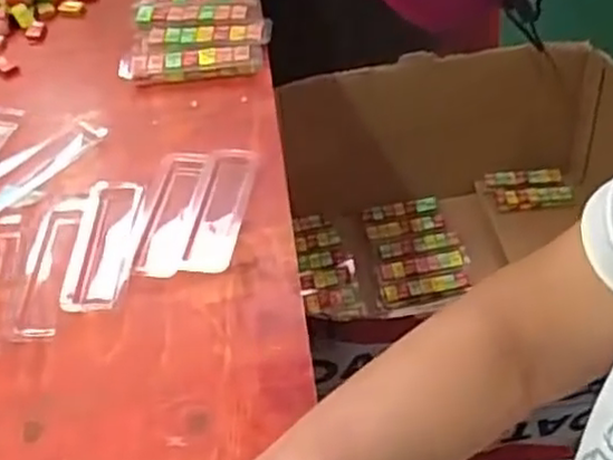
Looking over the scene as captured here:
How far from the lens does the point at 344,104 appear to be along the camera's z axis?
3.431ft

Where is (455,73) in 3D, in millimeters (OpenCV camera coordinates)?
(202, -214, 1039)

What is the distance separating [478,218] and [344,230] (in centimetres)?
20.3

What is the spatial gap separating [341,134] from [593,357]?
70.1 centimetres

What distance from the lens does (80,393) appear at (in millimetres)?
526

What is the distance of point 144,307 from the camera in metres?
0.574

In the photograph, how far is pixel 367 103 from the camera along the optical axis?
3.455ft

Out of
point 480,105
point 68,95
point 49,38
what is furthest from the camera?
point 480,105

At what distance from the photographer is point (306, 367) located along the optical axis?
1.737 ft

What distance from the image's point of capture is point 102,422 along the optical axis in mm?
509

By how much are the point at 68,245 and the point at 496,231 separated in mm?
702

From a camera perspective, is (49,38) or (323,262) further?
(323,262)

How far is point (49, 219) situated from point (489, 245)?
27.31 inches

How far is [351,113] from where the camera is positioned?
3.461 feet

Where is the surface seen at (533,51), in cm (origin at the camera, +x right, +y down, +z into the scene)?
(30.7, -24.2, 103.7)

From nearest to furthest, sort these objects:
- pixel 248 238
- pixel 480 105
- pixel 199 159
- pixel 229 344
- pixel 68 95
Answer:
pixel 229 344 → pixel 248 238 → pixel 199 159 → pixel 68 95 → pixel 480 105

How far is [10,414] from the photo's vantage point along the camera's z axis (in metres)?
0.513

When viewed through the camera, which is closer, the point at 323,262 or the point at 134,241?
the point at 134,241

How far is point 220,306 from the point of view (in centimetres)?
57.2

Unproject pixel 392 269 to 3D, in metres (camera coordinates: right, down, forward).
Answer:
(0.125, 0.058, 1.113)

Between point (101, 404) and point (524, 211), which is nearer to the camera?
point (101, 404)

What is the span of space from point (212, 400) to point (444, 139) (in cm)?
70.2

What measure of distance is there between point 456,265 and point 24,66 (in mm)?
640
